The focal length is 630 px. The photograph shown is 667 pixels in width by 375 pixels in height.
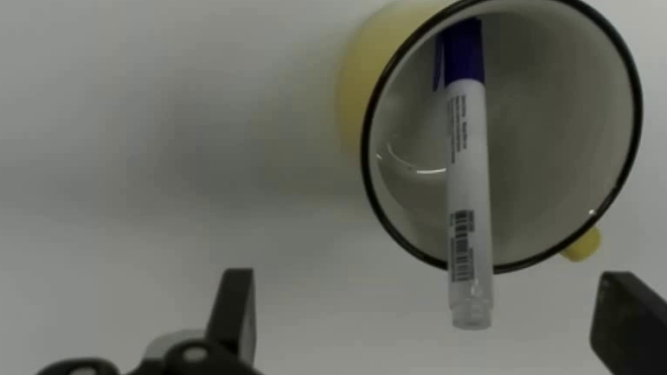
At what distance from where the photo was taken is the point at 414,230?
9.24 inches

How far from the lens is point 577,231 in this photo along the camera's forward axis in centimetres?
22.7

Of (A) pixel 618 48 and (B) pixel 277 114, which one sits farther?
(B) pixel 277 114

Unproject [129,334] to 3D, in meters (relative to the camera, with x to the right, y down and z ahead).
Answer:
(-0.102, 0.074, 0.310)

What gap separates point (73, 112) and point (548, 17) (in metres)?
0.192

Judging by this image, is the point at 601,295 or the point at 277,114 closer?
the point at 601,295

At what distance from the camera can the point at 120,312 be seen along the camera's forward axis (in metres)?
0.305

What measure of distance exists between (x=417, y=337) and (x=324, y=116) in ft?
0.433

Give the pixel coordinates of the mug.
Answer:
(553,136)

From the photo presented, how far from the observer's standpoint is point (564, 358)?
358mm

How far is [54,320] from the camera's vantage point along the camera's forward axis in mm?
301

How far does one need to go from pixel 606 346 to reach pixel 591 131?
0.103 metres

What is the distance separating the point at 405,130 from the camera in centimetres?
29.0

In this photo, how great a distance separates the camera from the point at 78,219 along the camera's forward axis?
28.7cm

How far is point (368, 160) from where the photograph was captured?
0.674ft

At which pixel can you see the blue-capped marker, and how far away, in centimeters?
(470, 164), 22.9 centimeters

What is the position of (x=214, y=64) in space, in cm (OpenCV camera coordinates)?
(-5.2, -5.3, 27.4)

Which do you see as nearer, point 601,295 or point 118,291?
point 601,295

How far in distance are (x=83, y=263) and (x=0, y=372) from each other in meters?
0.074
